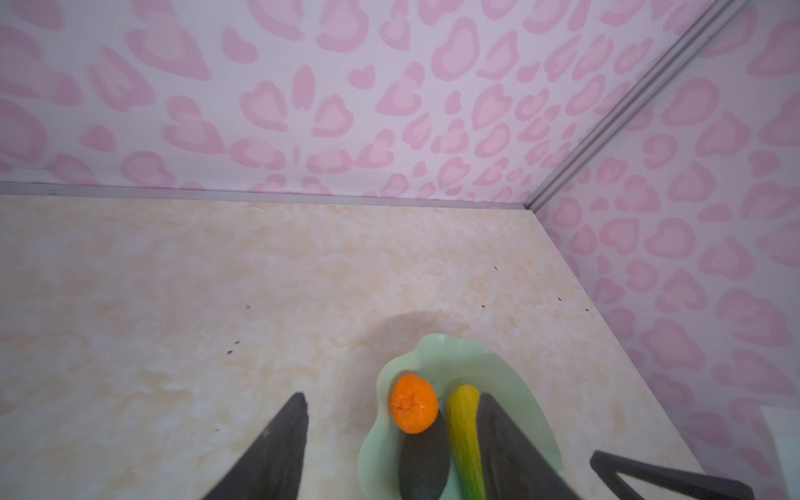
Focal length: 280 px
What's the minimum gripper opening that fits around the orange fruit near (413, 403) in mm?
49
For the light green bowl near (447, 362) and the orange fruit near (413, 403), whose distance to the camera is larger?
light green bowl
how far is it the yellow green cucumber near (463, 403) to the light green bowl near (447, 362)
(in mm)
45
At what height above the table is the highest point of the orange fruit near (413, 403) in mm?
72
